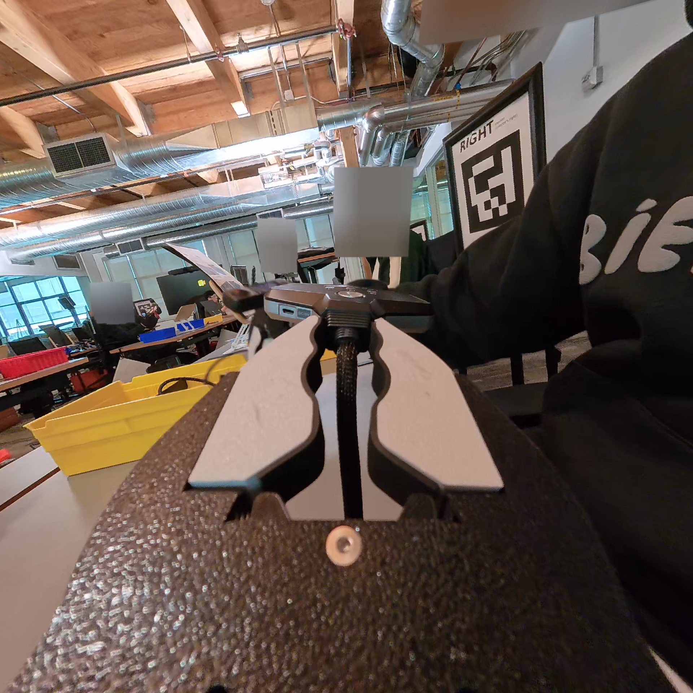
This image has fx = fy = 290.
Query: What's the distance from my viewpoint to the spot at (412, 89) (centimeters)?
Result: Maybe 312 centimeters.
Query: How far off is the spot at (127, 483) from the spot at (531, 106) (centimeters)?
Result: Around 69 centimeters, point to point.
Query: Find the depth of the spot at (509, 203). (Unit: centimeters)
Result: That's 57 centimeters.
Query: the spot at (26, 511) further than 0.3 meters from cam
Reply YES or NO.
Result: YES
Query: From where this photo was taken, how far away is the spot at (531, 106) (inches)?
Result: Looks like 19 inches.
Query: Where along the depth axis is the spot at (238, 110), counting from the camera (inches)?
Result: 134 inches or so.
